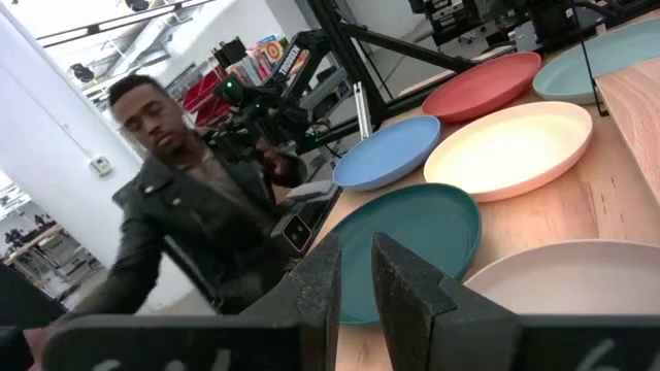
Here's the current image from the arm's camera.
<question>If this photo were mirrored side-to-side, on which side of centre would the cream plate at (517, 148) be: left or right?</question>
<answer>Left.</answer>
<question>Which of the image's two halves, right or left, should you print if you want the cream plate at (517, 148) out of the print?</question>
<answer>Left.</answer>
